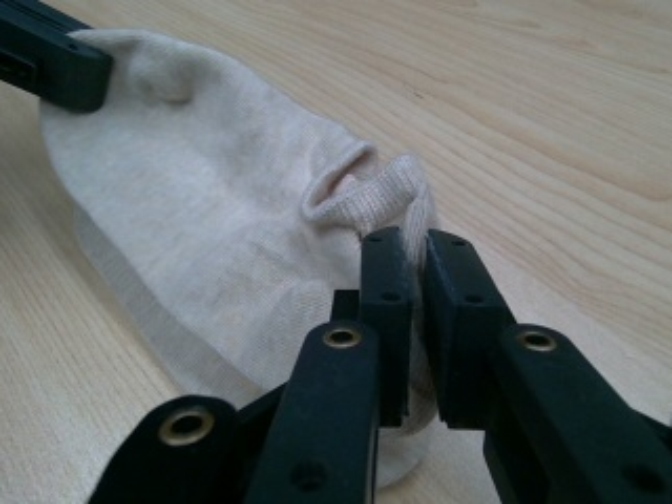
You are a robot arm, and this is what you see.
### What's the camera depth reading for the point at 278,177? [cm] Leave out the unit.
14.1

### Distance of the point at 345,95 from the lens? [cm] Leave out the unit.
25.5

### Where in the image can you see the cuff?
368,190

